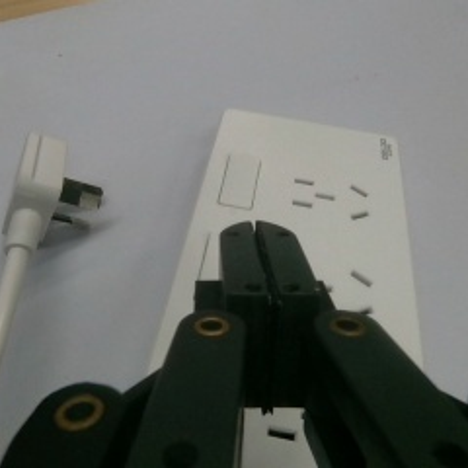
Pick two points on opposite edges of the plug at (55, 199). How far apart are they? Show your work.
Actual size ≈ 3.2 cm
Opposite edges: (14, 189), (92, 208)
Size in pixels = √((92 − 14)² + (208 − 189)²) = 80 px
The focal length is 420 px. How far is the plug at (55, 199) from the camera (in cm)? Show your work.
Distance from the camera = focal length × actual size / size in pixels = 420 × 3.2 / 80 = 16.8 cm
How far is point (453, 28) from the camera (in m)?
0.33
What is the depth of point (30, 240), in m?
0.15
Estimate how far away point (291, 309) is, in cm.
7.8
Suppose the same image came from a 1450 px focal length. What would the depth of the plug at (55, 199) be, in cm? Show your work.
Distance from the camera = focal length × actual size / size in pixels = 1450 × 3.2 / 80 = 58.0 cm
